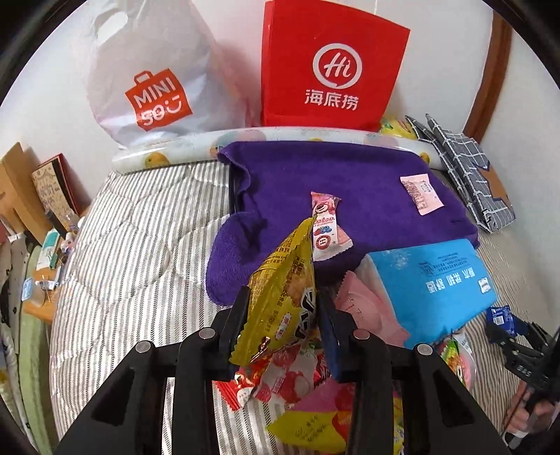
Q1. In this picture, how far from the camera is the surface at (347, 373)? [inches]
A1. approximately 2.4 inches

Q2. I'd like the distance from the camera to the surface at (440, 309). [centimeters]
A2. approximately 12.7 centimeters

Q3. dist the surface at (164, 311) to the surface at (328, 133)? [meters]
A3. approximately 0.327 meters

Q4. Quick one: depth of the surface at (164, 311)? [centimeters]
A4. approximately 16.8 centimeters

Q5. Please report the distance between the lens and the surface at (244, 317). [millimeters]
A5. approximately 82 millimeters

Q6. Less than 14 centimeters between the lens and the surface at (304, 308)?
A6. yes

